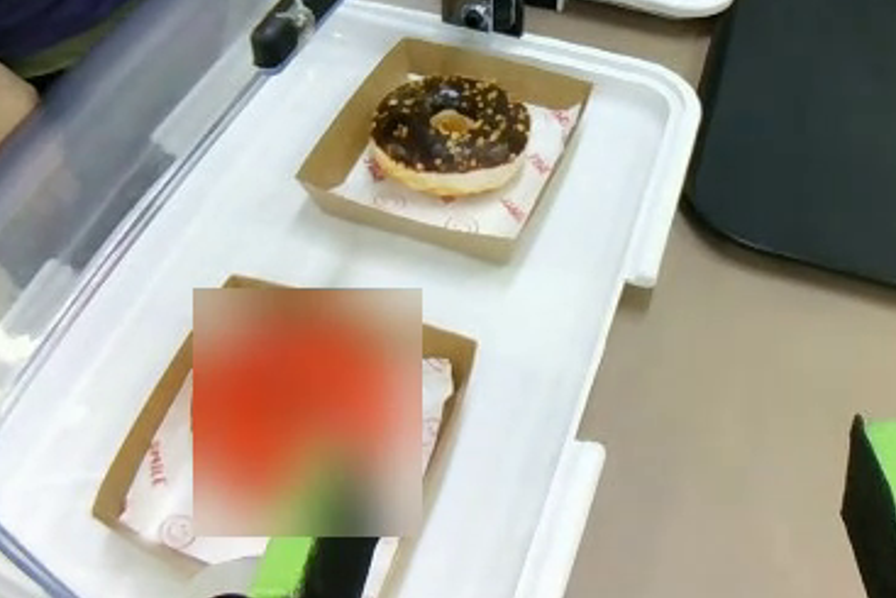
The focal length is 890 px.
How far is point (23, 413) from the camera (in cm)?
38.5
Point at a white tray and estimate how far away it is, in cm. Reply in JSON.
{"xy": [535, 313], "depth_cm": 45.5}
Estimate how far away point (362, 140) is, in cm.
52.0
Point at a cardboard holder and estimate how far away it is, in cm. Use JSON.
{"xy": [335, 154], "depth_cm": 50.1}
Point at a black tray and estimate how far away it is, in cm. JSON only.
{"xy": [872, 147], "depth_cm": 56.7}
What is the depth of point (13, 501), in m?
0.352
